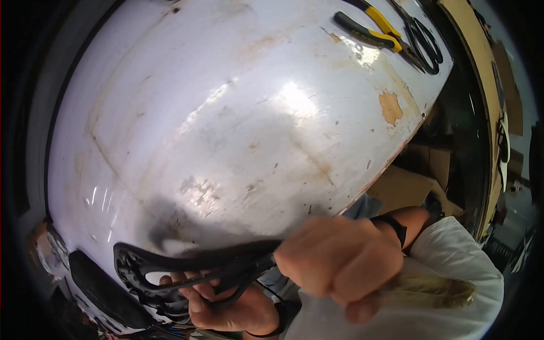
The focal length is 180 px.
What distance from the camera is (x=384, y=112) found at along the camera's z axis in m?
0.17

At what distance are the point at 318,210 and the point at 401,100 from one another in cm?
17.8

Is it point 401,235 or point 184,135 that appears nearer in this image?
point 184,135

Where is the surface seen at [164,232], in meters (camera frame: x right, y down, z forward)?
(-0.141, 0.083, 0.175)

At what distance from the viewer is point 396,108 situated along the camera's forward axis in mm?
174

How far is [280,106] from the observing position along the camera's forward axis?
16.0cm

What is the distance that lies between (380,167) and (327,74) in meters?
0.13

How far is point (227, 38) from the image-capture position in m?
0.14

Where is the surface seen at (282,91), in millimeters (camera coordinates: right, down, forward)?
(5, -72, 158)

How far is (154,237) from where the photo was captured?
174 mm

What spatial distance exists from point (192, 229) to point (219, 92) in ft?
0.51

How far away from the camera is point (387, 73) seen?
0.16m

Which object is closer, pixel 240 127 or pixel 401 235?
pixel 240 127

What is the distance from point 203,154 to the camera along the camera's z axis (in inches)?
6.37

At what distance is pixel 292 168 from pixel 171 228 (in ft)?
0.53

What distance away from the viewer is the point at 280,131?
0.17m

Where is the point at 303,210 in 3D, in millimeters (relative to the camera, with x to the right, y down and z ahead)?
(29, 49, 188)

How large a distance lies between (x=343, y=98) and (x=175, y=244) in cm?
26.2

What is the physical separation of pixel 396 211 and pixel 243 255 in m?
0.24

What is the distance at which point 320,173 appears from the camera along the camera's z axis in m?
0.18

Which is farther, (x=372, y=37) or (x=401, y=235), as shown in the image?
(x=401, y=235)
